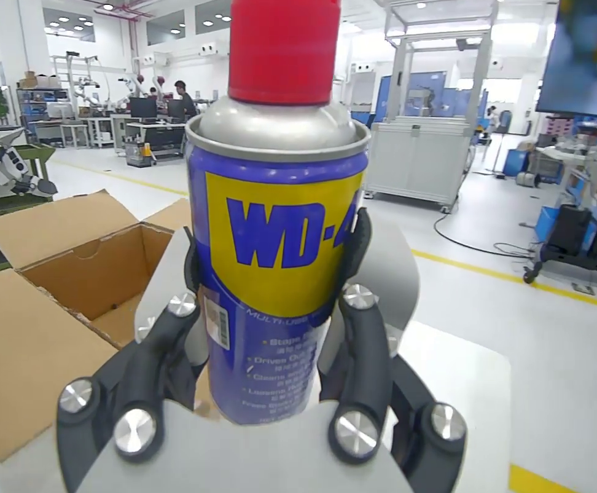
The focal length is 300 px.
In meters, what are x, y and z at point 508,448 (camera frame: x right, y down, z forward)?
(0.265, 0.255, 0.389)

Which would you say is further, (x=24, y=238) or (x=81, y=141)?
(x=81, y=141)

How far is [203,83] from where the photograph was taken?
5754 millimetres

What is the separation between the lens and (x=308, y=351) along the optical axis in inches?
4.73

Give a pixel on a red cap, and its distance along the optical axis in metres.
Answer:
(283, 43), 0.071 metres

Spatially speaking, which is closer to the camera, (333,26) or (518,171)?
(333,26)

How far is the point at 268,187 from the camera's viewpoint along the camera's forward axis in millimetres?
80

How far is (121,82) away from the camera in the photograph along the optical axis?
216.64 inches

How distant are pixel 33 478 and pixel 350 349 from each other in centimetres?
45.6

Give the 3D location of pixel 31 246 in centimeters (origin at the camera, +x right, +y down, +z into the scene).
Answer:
(-42.7, 0.1, 41.0)

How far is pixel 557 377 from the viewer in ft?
4.451

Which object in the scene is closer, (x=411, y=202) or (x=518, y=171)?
(x=411, y=202)

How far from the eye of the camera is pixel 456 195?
326.0cm

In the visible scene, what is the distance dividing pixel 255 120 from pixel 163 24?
8.091m

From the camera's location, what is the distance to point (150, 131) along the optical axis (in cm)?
444.8

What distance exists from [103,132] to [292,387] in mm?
6601

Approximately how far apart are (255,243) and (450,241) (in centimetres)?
289.3

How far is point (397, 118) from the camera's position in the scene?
331.6 centimetres
